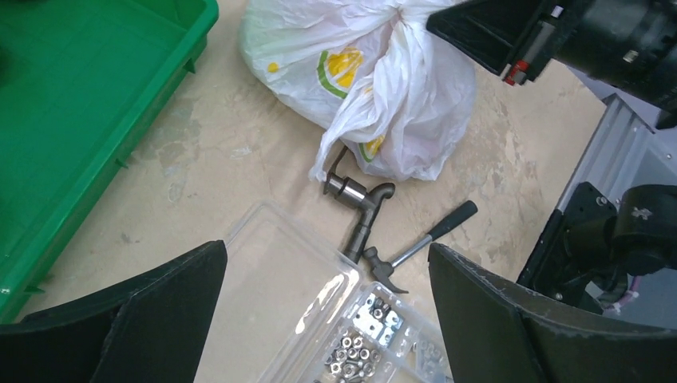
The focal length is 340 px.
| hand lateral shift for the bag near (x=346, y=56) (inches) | right by 0.5 |
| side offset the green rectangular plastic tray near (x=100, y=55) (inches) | left by 9.7 |
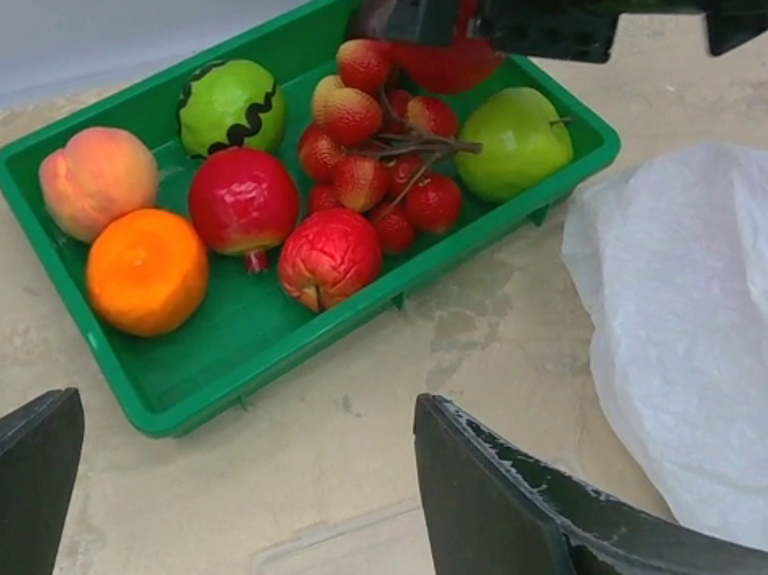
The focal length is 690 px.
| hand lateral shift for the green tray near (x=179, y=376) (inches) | left by 2.3 |
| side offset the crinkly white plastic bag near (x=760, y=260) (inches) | right by 8.8 |
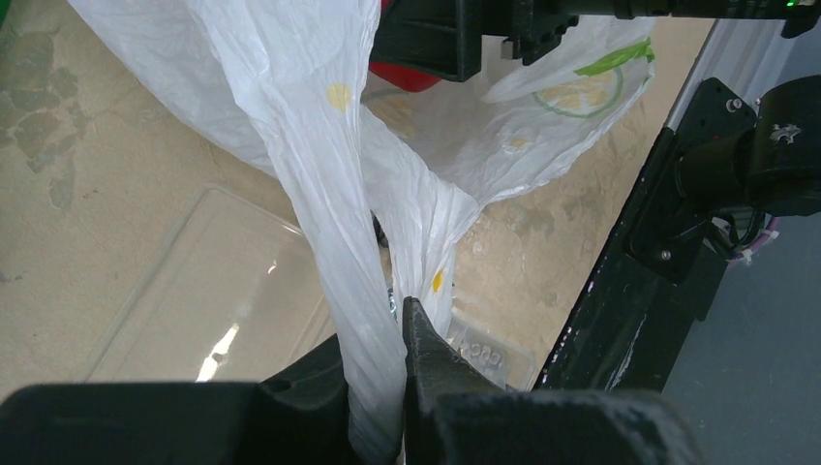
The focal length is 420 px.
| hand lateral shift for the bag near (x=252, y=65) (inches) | left by 1.6 |
